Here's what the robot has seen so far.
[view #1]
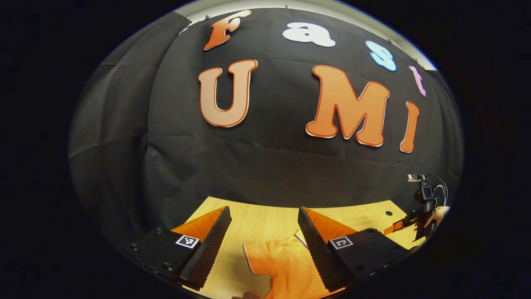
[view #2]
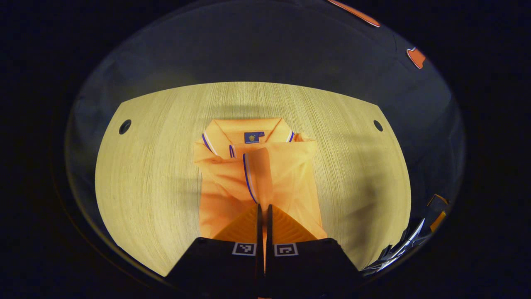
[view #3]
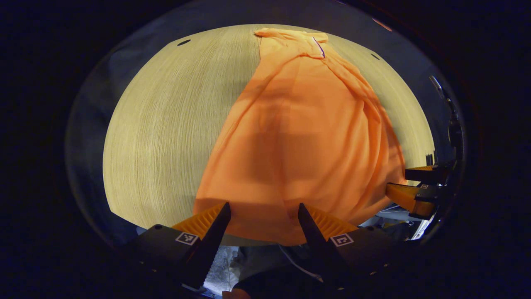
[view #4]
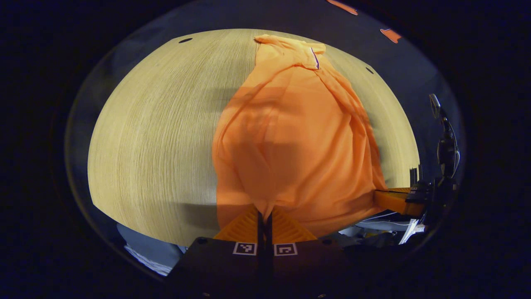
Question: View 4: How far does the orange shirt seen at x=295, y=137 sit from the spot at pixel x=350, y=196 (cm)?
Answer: 14.3 cm

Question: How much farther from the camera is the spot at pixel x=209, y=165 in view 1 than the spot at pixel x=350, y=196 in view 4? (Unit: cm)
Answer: 40.7 cm

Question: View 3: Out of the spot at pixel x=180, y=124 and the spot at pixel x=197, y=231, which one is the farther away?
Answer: the spot at pixel x=180, y=124

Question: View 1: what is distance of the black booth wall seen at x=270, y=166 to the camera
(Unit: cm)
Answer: 53.0 cm

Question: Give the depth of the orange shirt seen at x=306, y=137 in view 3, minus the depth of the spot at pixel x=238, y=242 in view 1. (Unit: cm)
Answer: -17.9 cm

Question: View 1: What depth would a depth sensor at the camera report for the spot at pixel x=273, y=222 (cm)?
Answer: 48.0 cm

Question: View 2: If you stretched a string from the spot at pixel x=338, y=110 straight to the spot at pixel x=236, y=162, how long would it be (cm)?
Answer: 34.2 cm

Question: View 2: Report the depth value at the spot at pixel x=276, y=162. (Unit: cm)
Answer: 22.5 cm

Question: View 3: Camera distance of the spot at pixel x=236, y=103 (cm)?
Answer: 17.3 cm

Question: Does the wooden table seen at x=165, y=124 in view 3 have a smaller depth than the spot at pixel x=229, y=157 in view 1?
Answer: yes

